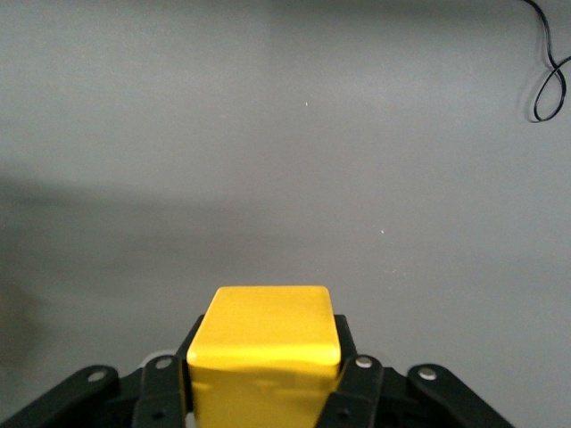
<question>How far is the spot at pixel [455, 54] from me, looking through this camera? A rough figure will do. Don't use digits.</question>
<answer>Forty-eight centimetres.</answer>
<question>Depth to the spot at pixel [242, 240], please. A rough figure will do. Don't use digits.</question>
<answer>Fifty-eight centimetres.</answer>
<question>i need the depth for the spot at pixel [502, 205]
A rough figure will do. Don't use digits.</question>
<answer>Fifty-four centimetres.</answer>
